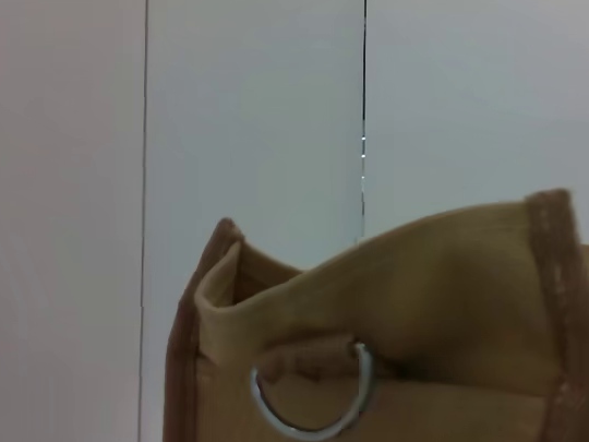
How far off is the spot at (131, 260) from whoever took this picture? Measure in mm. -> 637 millimetres
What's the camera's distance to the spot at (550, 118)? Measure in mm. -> 832 millimetres
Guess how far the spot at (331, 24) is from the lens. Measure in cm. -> 91.0 centimetres
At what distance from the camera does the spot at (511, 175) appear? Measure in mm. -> 856 millimetres
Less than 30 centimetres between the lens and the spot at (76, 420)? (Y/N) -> N
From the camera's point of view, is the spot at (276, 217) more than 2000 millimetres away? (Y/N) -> N
